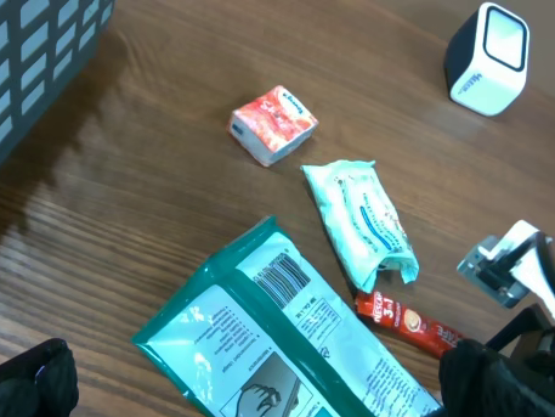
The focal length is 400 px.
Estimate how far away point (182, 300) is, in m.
0.268
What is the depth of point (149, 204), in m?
0.302
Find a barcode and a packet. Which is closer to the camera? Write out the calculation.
Barcode: pixel (281, 279), depth ≈ 30.0 cm
Packet: pixel (265, 350), depth ≈ 27.1 cm
Compare the depths: 27.1 < 30.0
Answer: packet
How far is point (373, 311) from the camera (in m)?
0.315
